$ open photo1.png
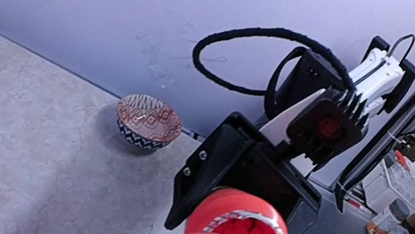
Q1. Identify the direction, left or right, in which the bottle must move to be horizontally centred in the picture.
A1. left

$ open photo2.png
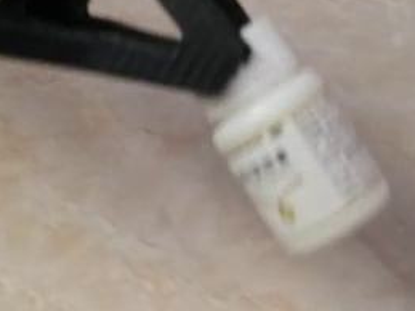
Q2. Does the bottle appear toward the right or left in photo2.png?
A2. right

